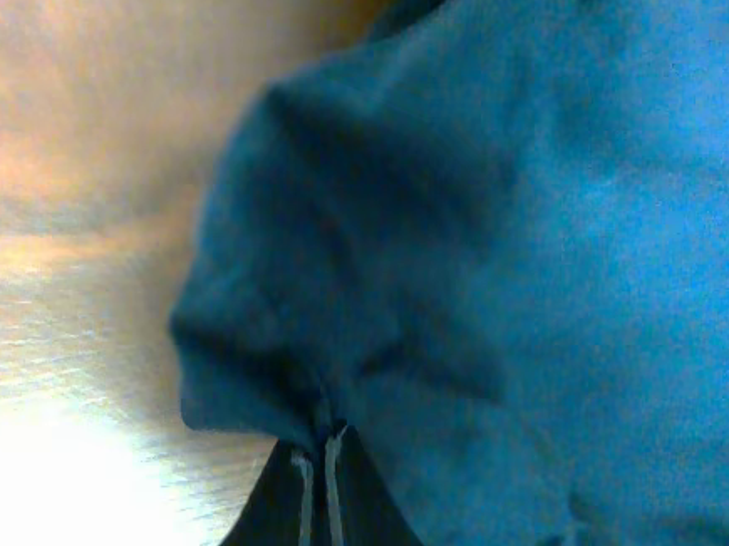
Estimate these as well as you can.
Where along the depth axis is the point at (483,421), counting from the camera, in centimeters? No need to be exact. 18 centimeters
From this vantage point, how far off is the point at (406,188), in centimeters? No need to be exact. 17 centimeters
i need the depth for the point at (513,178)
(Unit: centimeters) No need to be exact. 18 centimeters
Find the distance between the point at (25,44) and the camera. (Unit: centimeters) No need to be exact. 14 centimeters
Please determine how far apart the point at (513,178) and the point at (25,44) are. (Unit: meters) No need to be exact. 0.15 meters
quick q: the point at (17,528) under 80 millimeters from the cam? nope
